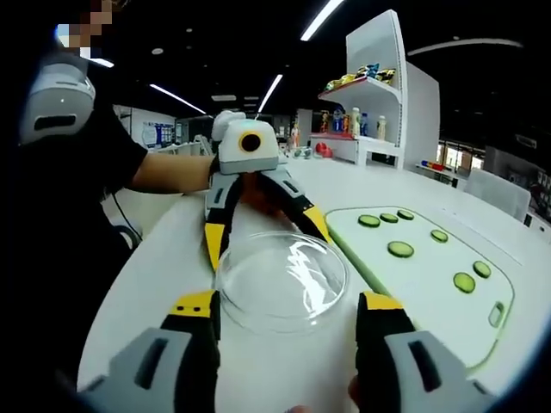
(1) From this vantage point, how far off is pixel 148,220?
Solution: ~1.81 metres
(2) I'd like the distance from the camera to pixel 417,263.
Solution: ~0.15 metres
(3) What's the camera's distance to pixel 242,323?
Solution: ~0.10 metres
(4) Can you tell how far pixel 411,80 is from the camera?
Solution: ~1.83 metres
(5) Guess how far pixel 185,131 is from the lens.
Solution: ~6.11 metres
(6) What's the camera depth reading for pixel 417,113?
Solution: ~2.02 metres
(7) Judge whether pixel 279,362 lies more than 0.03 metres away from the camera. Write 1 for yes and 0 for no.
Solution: 1
